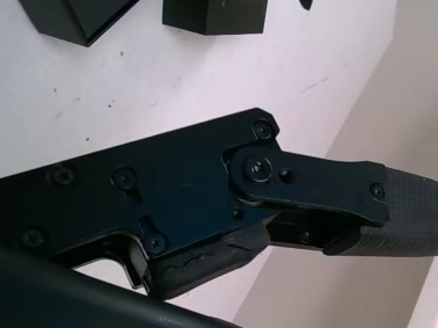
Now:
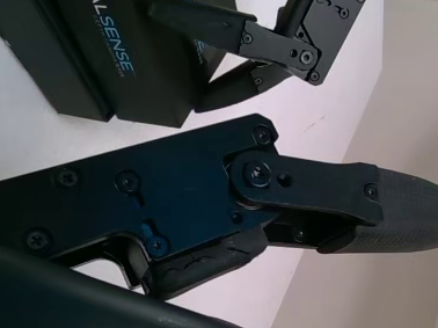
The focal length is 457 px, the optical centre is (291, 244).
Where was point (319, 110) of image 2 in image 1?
[321, 71]
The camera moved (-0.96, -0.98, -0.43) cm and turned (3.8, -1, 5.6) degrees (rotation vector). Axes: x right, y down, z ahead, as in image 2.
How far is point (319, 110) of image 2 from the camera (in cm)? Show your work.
Match in image 1: (321, 71)
Lens distortion: small
Corrected for the turn = (321, 71) rotated by (-3.8, 1, -5.6) degrees = (313, 102)
Parallax in y = 102 - 110 = -8 px, too small to triangulate
Depth by eye ≈ 67.1 cm
